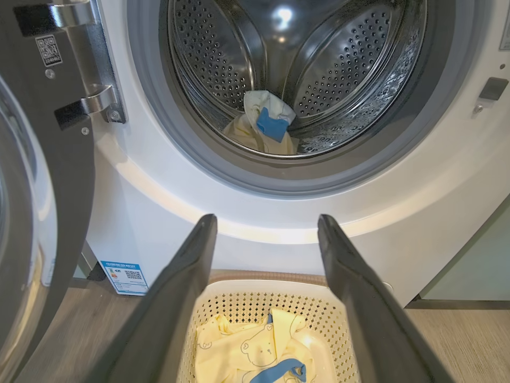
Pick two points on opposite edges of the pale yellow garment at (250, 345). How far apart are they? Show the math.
Actual size ≈ 19.2 cm
Edges: (196, 346), (303, 345)
Apparent size = √((303 − 196)² + (346 − 345)²) = 107 px
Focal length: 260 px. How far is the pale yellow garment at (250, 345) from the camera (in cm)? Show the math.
Depth = focal length × actual size ÷ apparent size = 260 × 19.2 ÷ 107 = 46.7 cm
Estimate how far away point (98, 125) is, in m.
0.282
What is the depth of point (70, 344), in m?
0.461
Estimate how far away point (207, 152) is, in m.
0.320
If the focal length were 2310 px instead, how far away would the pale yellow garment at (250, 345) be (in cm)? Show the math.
Depth = focal length × actual size ÷ apparent size = 2310 × 19.2 ÷ 107 = 414.5 cm
